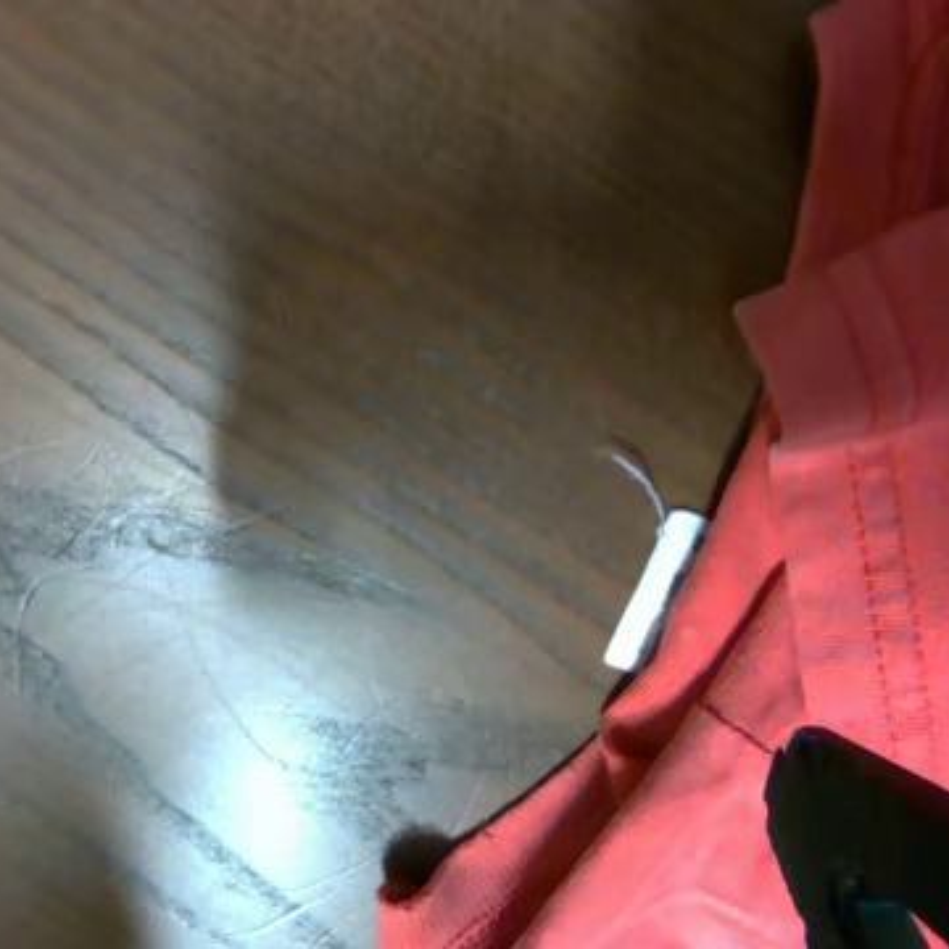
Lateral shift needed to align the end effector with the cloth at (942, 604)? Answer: right 0.099 meters
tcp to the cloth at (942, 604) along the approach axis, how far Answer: 0.050 meters
